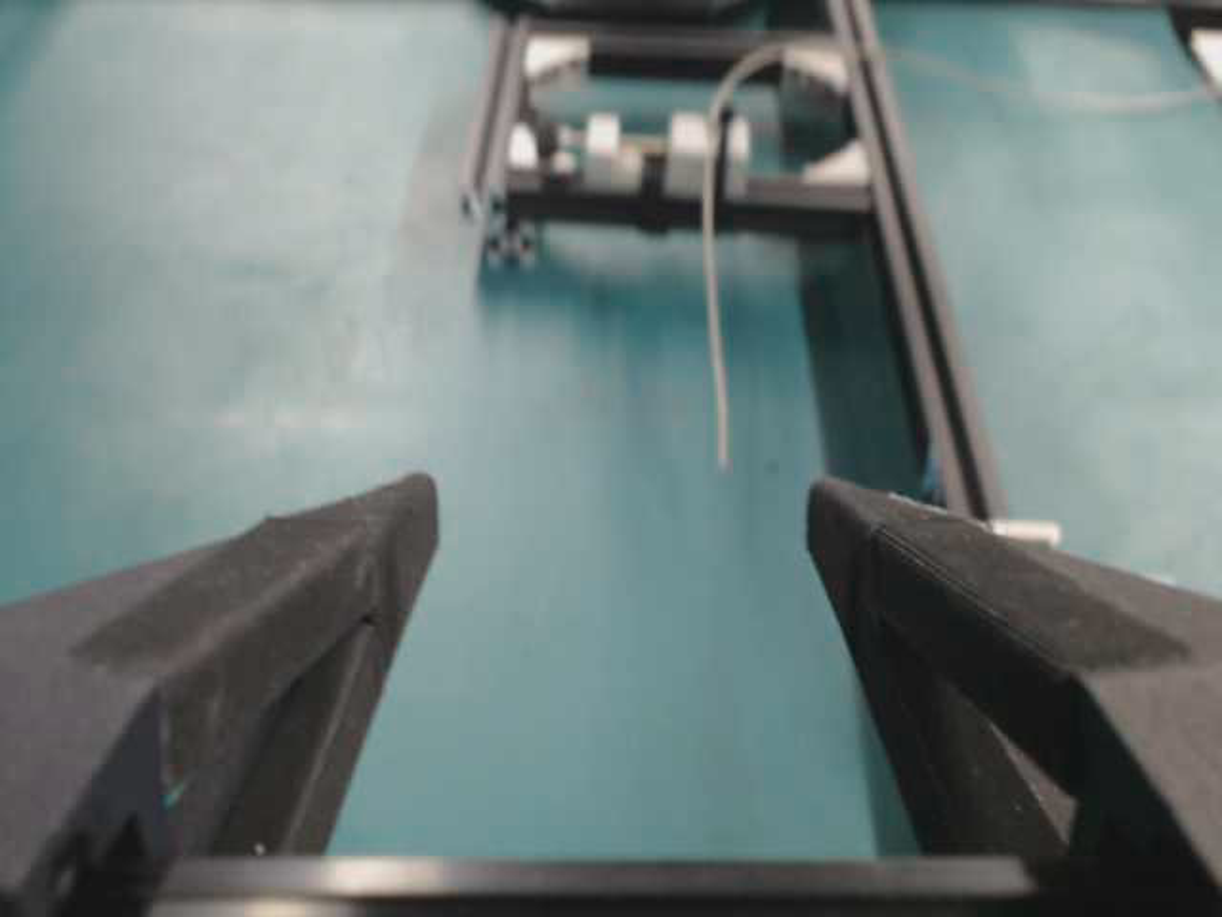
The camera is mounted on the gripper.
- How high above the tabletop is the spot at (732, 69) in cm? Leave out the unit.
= 2.0
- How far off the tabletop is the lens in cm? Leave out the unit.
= 31.3
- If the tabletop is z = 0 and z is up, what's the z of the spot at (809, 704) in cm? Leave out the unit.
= 0.0
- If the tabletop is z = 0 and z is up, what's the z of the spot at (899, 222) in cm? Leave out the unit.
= 2.6
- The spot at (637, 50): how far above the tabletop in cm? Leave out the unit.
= 2.8
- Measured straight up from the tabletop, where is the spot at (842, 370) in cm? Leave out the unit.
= 0.0
